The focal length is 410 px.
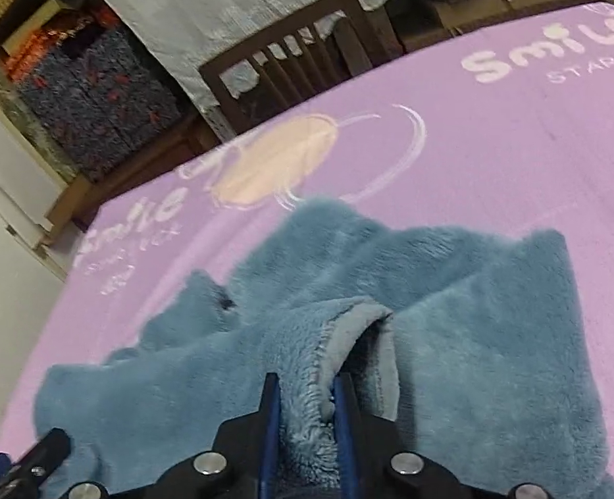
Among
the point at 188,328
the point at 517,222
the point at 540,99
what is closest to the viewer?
the point at 517,222

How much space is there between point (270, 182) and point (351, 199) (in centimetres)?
11.5

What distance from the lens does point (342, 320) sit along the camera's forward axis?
4.97 inches

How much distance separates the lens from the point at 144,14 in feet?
2.789

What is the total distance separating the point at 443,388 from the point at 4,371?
1.297m

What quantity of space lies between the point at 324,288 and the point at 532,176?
16.5 cm

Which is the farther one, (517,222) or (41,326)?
(41,326)

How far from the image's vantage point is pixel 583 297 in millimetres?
168

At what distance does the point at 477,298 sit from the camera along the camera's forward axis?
0.169m

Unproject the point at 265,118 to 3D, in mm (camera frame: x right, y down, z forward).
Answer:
(-89, -285, 844)

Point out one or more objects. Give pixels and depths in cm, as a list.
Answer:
- fleece garment [495, 330]: 15.6 cm

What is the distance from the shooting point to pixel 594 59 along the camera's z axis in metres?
0.299

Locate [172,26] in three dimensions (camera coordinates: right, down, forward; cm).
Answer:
(-33.4, -57.2, 87.5)

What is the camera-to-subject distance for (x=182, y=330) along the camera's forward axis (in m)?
0.265

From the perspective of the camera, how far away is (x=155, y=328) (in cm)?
28.5

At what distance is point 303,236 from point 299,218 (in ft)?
0.050

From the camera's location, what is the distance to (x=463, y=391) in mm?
145

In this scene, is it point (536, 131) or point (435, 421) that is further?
point (536, 131)
